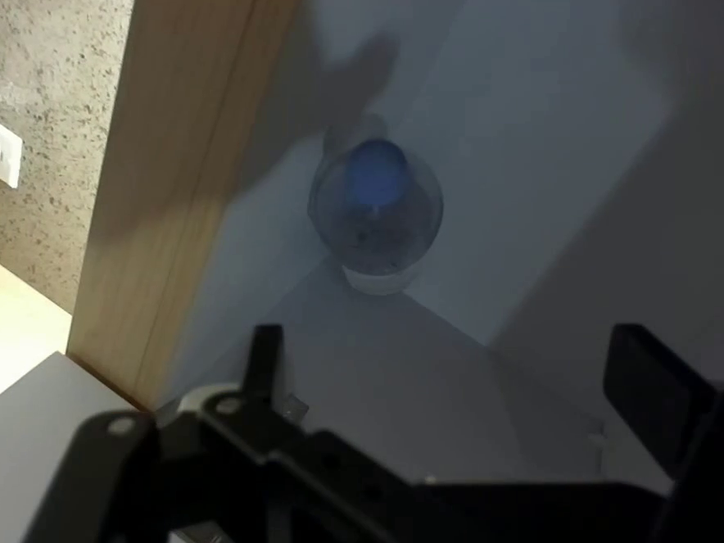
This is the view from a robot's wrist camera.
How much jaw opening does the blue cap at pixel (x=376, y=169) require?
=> ~31 mm
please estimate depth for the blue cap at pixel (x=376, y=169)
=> ~293 mm
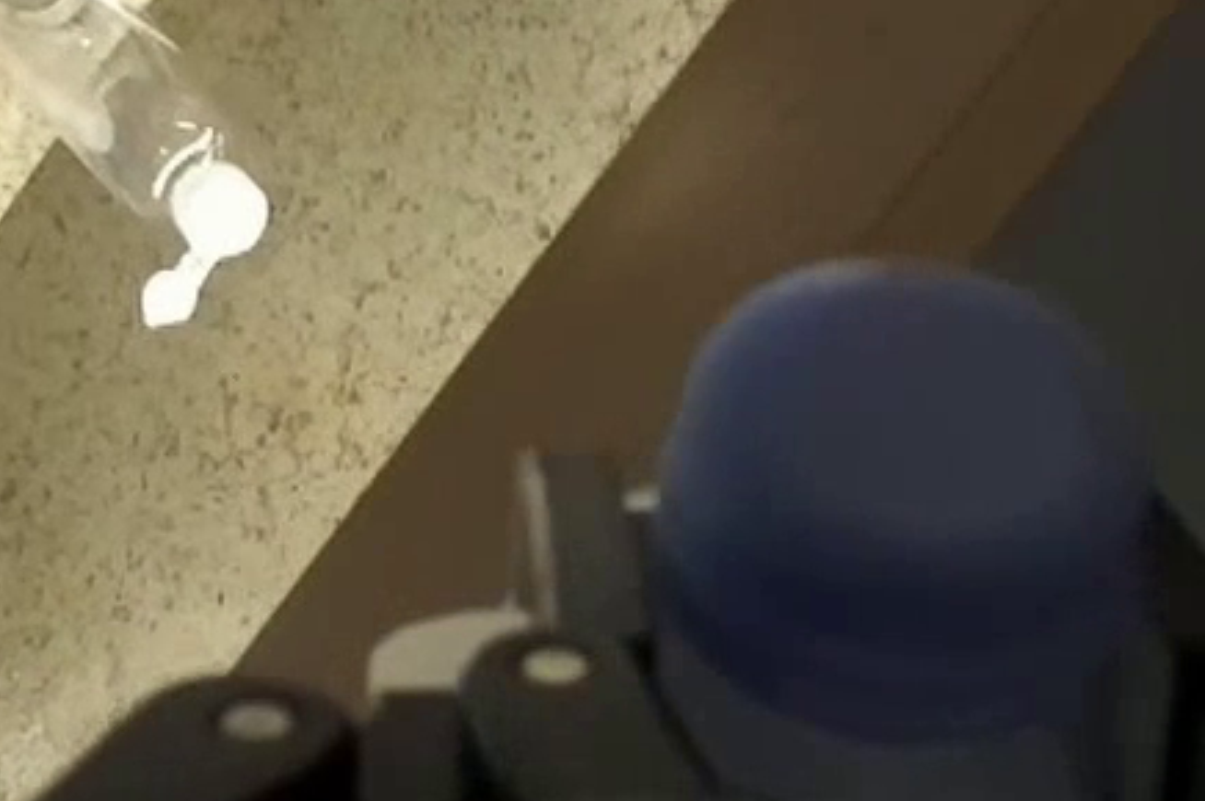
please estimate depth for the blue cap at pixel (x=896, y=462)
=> ~151 mm
